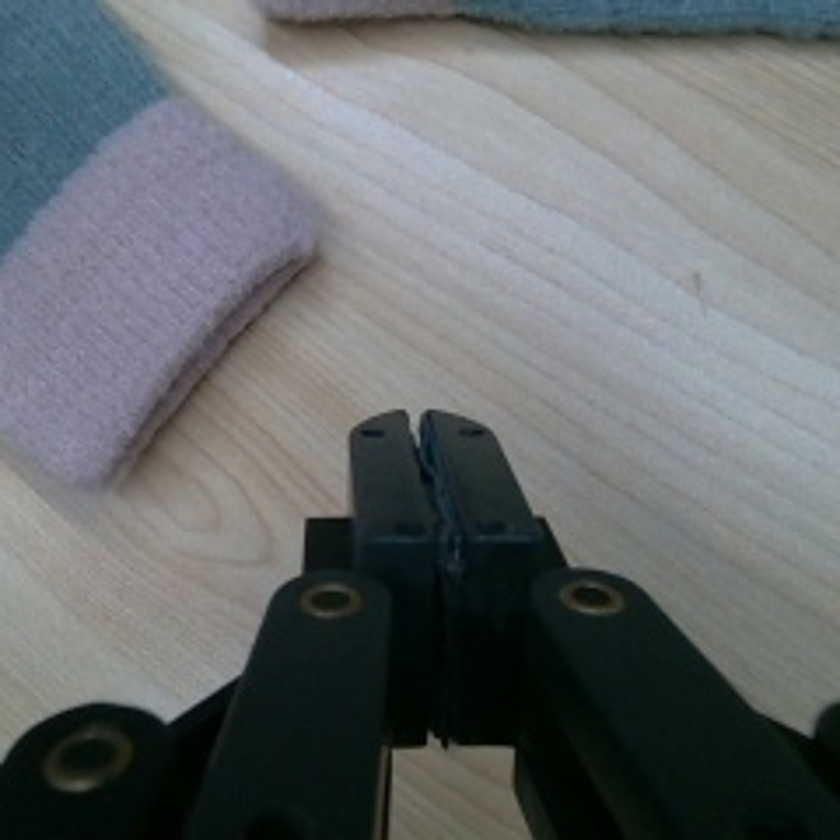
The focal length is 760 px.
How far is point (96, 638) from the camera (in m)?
0.16
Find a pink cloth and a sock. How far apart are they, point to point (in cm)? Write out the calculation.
Pink cloth: pixel (166, 246), depth ≈ 16.1 cm
Sock: pixel (36, 229), depth ≈ 16.6 cm
Offset across the image ≈ 3.0 cm
Depth offset = 16.6 - 16.1 = 0.5 cm
Total distance = sqrt(offset across the image^2 + depth offset^2) = sqrt(3.0^2 + 0.5^2) = 3.0 cm
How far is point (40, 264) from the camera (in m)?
0.16
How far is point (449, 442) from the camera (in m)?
0.10
